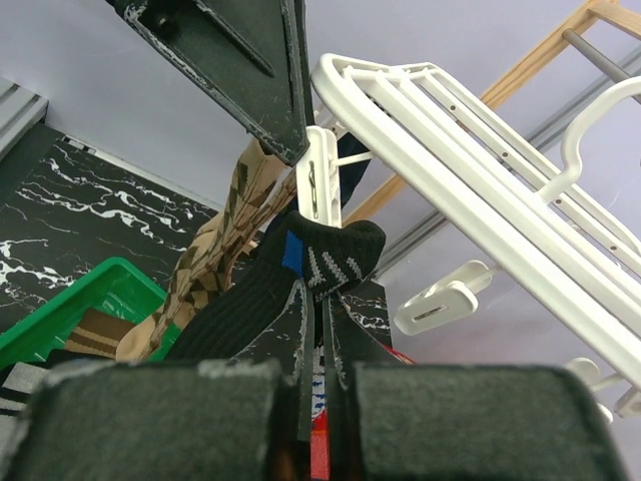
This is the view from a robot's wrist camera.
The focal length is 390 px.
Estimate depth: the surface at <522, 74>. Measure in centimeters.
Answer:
44.8 cm.
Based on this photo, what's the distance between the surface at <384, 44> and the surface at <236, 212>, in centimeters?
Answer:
46.0 cm.
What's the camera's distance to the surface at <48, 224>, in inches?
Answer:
20.9 in.
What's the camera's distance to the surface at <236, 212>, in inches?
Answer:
9.5 in.
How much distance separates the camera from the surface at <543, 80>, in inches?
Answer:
24.4 in.
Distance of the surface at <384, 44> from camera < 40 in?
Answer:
Yes.
